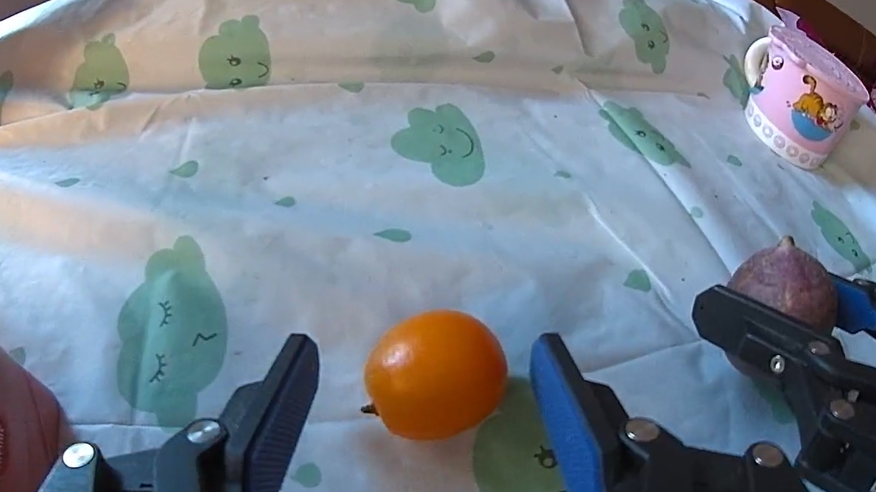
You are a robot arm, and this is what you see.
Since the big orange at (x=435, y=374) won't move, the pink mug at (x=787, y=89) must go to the left in the image to meet it.
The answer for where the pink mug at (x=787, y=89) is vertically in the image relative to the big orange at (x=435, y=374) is up.
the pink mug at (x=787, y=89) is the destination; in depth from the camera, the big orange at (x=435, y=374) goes farther
